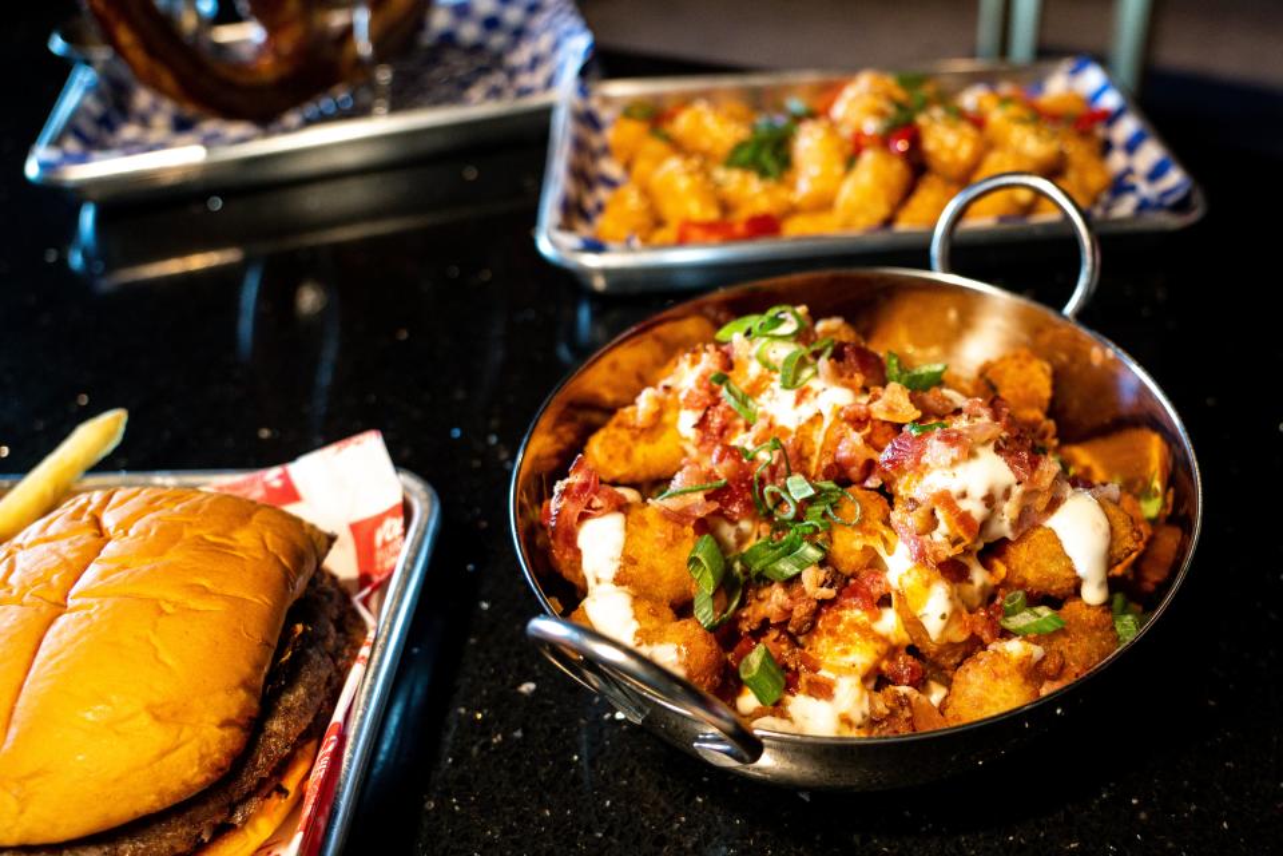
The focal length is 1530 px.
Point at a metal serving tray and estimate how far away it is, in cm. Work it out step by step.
Position in the image: (787, 250)
Edge pixels: (541, 197), (1178, 165)
Size in pixels = √((1178 - 541)² + (197 - 165)²) = 638 px
True size ≈ 22.5 cm
Depth = focal length × true size / size in pixels = 1530 × 22.5 / 638 = 54.0 cm
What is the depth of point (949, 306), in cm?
43.2
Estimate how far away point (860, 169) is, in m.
0.56
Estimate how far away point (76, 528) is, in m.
0.39
